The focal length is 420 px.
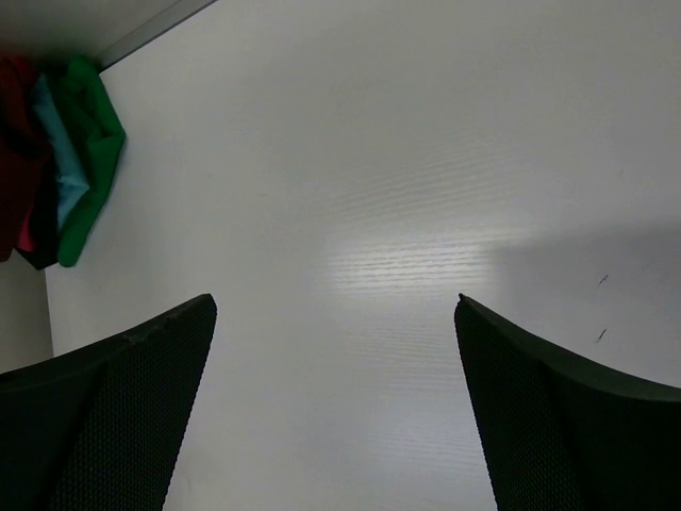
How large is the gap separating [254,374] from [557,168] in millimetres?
331

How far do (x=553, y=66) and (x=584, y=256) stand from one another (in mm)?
127

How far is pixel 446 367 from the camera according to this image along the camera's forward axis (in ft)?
1.053

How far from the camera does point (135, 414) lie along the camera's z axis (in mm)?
96

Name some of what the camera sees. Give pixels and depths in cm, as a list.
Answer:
- light blue t-shirt [64, 176]: 51.5 cm
- pink t-shirt [23, 232]: 54.9 cm
- green t-shirt [94, 137]: 50.6 cm

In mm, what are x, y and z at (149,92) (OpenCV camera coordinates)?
(-240, -192, 495)

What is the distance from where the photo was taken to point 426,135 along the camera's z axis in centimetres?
32.1

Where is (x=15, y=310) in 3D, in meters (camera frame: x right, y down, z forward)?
(-0.534, 0.092, 0.659)

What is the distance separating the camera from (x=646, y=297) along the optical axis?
25.4 cm

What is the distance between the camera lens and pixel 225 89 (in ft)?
1.409

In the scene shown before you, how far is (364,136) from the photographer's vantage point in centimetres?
34.9

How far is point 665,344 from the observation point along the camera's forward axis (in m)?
0.250

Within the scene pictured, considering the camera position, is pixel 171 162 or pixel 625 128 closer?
pixel 625 128

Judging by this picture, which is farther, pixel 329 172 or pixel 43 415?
pixel 329 172

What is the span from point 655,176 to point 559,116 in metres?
0.069

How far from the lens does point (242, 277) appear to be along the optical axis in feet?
1.405

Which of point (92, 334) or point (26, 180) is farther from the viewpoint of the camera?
point (92, 334)

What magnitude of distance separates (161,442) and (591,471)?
10.0 cm
